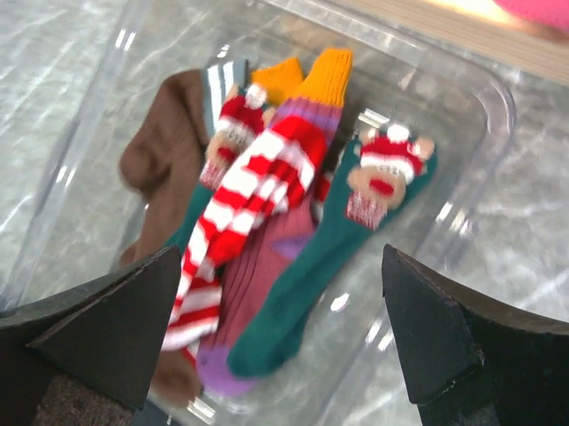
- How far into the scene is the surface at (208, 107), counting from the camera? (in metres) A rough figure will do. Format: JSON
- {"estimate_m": 0.35}
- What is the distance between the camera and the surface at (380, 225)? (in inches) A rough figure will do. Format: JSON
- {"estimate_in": 12}
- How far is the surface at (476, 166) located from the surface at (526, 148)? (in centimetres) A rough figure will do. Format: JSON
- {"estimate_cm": 4}
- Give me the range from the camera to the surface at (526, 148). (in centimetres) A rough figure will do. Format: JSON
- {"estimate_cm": 29}
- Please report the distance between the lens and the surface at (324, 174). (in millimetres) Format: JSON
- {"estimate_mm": 316}
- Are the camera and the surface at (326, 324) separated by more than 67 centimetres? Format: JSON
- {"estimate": false}
